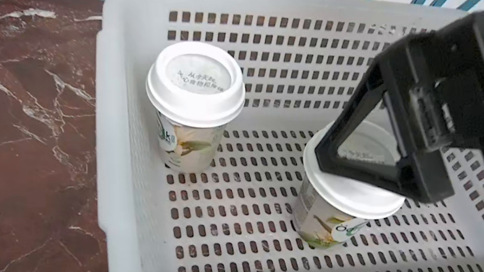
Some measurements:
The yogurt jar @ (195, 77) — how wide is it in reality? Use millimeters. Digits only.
63
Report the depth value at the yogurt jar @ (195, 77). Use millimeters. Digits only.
308
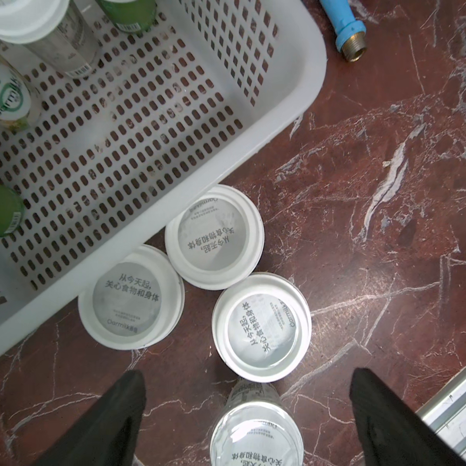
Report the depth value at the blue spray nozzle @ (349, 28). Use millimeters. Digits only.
244
